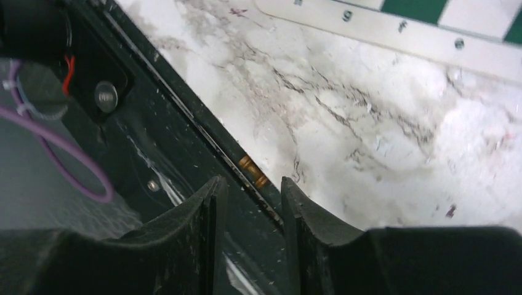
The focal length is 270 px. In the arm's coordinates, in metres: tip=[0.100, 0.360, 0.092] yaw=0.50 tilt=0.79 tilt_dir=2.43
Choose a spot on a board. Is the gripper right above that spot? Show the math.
Board: at (463, 33)
Spot straight below the gripper: (288, 158)
Gap right in the picture ~ 0.115 m
Gap up in the picture ~ 0.087 m
Picture right, in the arm's axes = (cos(yaw), sin(yaw)) = (cos(0.50), sin(0.50)) = (0.878, 0.479)
Picture up, in the arm's axes = (-sin(yaw), cos(yaw)) = (-0.479, 0.878)
Move = gap right * picture right + gap up * picture up = 0.115 * (0.878, 0.479) + 0.087 * (-0.479, 0.878) = (0.059, 0.131) m
Goal = tip + move = (0.100, 0.360) + (0.059, 0.131) = (0.159, 0.491) m
Length of the move = sqrt(0.059**2 + 0.131**2) = 0.144 m
Lined up (within 0.02 m)? 0.144 >= 0.02, so no
